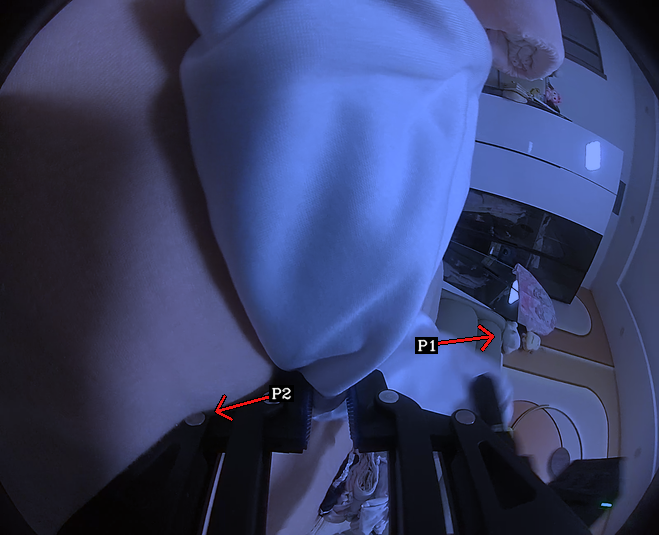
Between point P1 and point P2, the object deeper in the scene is point P1.
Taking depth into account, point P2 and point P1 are 1.73m apart.
